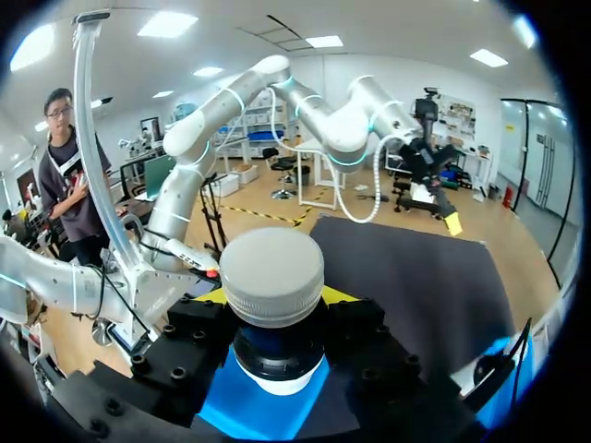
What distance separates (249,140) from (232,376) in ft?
15.321

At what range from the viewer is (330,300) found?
0.312ft

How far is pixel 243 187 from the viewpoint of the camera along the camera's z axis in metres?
3.038

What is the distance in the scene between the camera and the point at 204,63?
119.28 inches

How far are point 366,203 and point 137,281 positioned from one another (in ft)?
8.211

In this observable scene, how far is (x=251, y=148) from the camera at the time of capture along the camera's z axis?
14.763ft

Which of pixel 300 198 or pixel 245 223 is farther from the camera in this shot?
pixel 300 198

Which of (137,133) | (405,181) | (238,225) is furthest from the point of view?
(137,133)

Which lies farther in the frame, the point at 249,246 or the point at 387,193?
the point at 387,193

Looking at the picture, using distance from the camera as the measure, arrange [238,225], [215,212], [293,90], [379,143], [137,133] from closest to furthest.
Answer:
[379,143]
[293,90]
[215,212]
[238,225]
[137,133]

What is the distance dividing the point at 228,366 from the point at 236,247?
299 mm

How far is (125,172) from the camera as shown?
137.7 cm

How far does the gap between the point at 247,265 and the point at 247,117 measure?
484.4 centimetres

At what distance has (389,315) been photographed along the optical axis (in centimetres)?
32.5

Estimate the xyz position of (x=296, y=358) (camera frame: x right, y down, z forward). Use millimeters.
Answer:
(6, 73, 80)

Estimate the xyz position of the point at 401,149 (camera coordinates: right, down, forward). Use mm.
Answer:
(230, -131, 320)

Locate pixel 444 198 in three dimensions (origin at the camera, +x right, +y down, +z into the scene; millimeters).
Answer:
(266, -29, 244)

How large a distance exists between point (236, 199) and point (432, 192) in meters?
2.600

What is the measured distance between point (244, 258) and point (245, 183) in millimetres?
3197

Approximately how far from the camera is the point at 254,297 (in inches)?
2.55

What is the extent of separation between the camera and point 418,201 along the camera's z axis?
1980mm

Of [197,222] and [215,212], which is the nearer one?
[215,212]

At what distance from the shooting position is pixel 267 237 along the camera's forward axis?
0.283 ft
